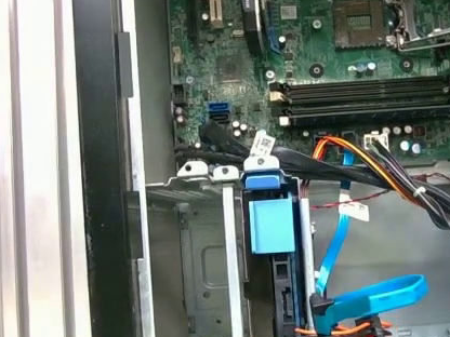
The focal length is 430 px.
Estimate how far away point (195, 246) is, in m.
0.37
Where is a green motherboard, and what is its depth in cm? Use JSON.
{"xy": [327, 21], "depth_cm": 36.1}
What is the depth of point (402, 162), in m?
0.36
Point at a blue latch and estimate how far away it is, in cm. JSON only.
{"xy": [398, 292], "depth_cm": 23.0}
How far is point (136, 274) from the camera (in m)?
0.20
